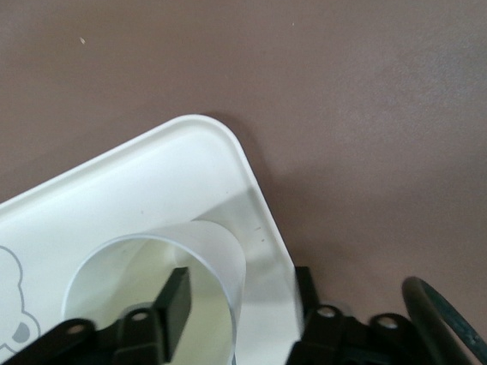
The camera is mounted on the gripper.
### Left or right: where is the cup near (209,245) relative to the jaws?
left

